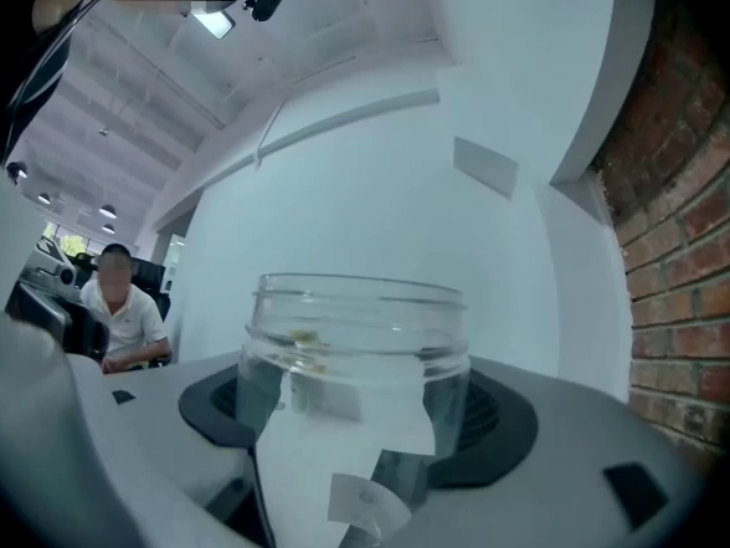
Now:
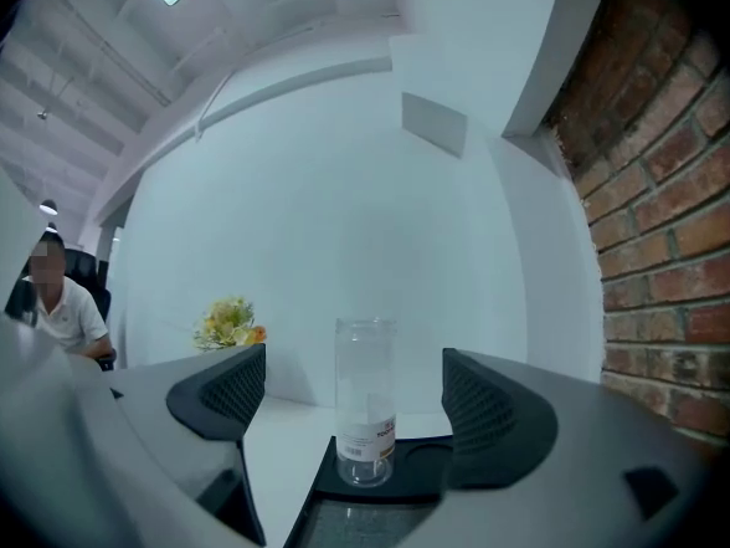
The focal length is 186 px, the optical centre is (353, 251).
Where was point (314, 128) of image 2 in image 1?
[370, 165]
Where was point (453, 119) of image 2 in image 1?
[504, 164]
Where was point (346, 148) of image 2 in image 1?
[401, 187]
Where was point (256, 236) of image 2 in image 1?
[318, 265]
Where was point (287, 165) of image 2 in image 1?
[346, 201]
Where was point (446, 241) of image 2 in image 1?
[493, 282]
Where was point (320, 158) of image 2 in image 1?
[377, 195]
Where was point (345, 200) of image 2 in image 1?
[401, 238]
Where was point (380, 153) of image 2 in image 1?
[433, 193]
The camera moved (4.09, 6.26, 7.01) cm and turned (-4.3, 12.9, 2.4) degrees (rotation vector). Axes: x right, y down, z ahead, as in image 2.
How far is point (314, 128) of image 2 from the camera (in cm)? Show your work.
Match in image 1: (370, 165)
Lens distortion: too large to triangulate
Estimated depth: about 67.5 cm
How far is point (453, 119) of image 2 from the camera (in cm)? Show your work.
Match in image 1: (504, 164)
Lens distortion: too large to triangulate
Estimated depth: about 41.1 cm
